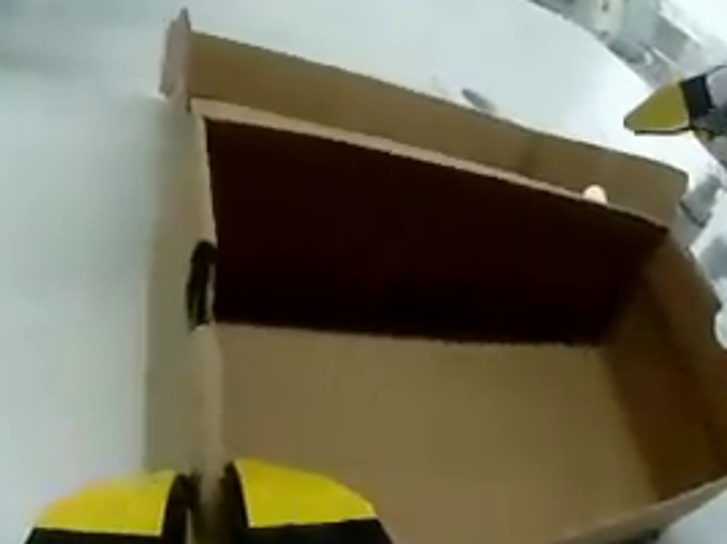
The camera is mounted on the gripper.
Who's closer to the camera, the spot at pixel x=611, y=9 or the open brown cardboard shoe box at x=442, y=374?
open brown cardboard shoe box at x=442, y=374
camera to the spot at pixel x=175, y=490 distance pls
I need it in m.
0.097
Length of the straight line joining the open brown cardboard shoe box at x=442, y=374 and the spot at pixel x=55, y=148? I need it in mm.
233
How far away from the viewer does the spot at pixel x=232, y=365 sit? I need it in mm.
232
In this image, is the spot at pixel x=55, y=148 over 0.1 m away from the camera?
Yes.
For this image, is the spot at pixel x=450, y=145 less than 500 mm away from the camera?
Yes.
